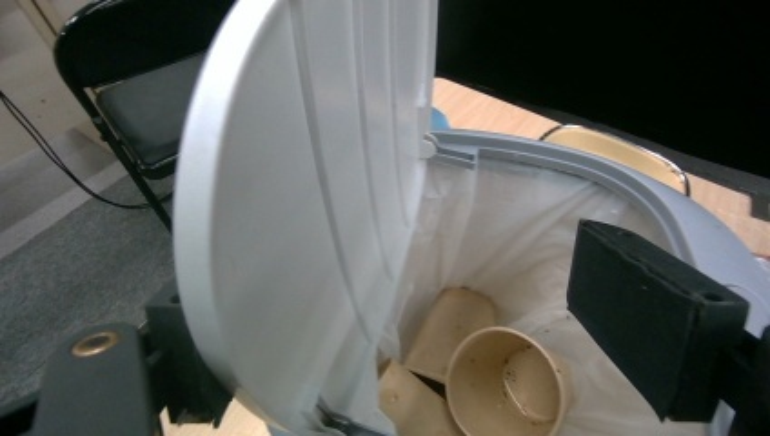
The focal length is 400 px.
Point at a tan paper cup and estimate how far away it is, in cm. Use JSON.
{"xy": [460, 313], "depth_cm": 33.7}
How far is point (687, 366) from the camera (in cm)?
6.5
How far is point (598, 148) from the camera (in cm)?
42.0
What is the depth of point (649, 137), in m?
1.479
